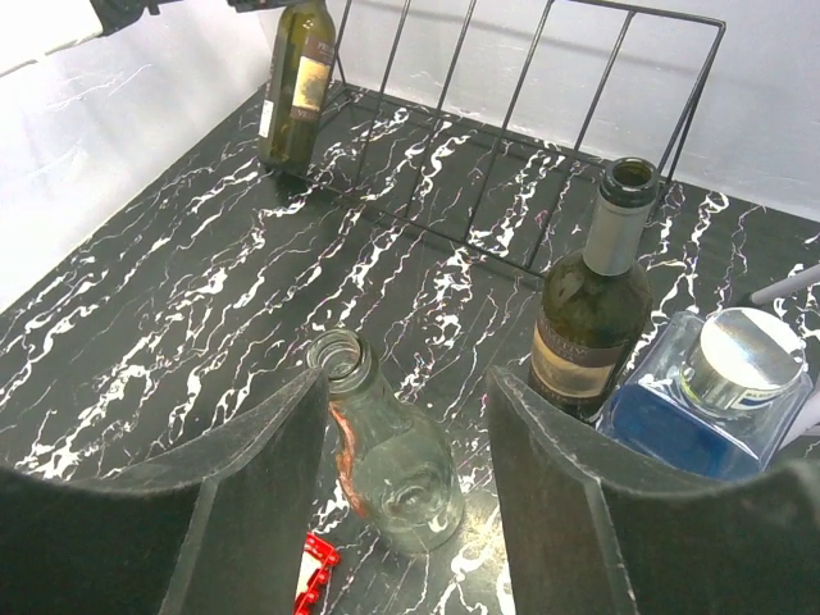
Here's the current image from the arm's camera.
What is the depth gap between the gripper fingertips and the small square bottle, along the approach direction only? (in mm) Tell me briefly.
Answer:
Close to 16 mm.
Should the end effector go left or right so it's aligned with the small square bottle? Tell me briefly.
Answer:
Right.
